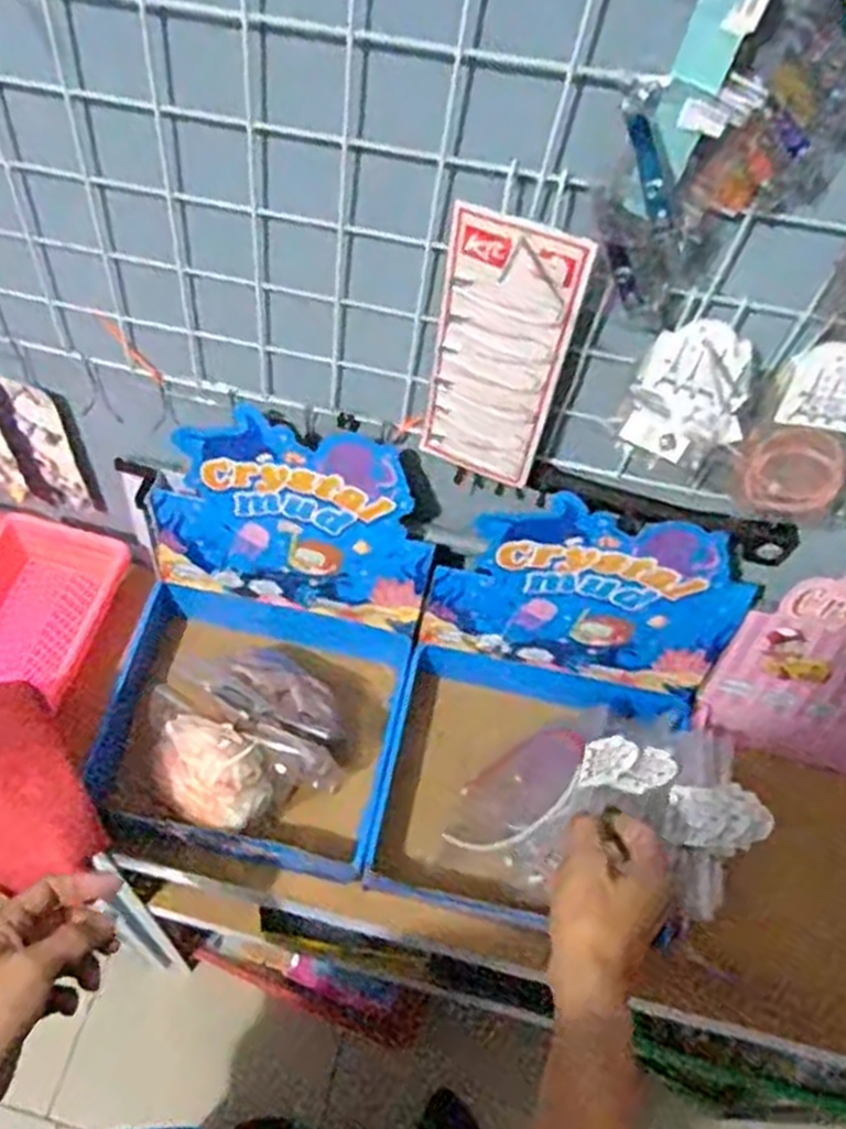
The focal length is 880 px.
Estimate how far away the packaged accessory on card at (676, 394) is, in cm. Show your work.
Edge pixels: (695, 319), (695, 469)
Physical span ≈ 9.1 cm
Apparent span = 469 − 319 = 150 px
Depth = focal length × physical span ÷ apparent span = 880 × 9.1 ÷ 150 = 53.4 cm
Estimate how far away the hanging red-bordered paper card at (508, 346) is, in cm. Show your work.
Edge pixels: (528, 221), (454, 467)
Physical span ≈ 16.9 cm
Apparent span = √((528 − 454)² + (467 − 221)²) = 257 px
Depth = focal length × physical span ÷ apparent span = 880 × 16.9 ÷ 257 = 57.9 cm
